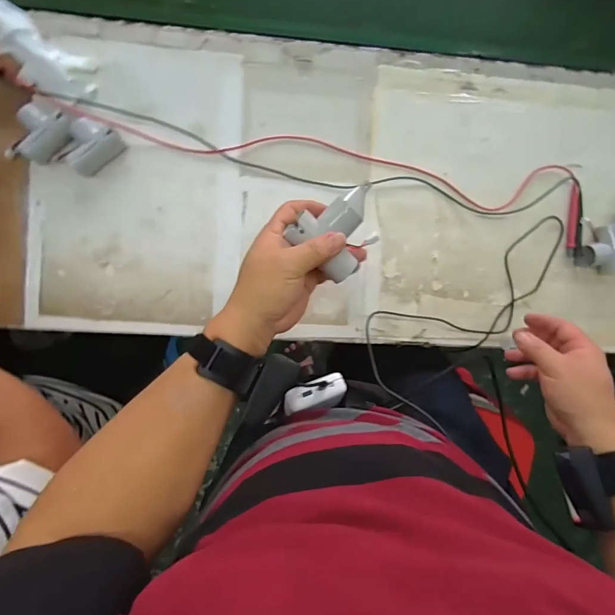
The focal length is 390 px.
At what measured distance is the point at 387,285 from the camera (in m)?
0.584

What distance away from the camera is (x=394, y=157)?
0.583 metres

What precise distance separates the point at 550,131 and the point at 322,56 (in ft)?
1.214

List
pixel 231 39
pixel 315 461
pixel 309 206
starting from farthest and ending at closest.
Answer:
pixel 231 39, pixel 309 206, pixel 315 461

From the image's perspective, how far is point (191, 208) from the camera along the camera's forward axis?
579 mm

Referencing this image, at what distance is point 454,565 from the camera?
20.0 centimetres

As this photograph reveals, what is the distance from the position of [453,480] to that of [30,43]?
0.715 meters

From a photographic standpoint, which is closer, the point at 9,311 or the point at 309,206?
the point at 309,206

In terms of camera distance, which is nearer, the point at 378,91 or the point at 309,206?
the point at 309,206

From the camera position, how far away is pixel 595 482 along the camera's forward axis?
34.3 cm

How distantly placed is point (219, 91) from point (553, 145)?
1.705ft

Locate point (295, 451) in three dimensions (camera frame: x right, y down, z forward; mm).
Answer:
(-9, 122, 334)

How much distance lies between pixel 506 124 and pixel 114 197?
0.596 meters

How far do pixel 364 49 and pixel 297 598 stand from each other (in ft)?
2.149

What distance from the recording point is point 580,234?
0.578 meters

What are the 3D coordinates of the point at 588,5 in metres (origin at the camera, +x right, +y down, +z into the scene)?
(0.550, -0.592, 0.706)

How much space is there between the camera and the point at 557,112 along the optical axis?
569 millimetres

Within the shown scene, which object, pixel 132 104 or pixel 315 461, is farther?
pixel 132 104

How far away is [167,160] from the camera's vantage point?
22.42 inches

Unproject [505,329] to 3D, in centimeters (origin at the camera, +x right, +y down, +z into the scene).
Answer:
(31.0, 3.3, 58.8)

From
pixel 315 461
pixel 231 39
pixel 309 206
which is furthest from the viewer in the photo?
pixel 231 39

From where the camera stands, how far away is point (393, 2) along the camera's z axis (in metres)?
0.609

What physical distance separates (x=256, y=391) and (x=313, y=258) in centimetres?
13.2
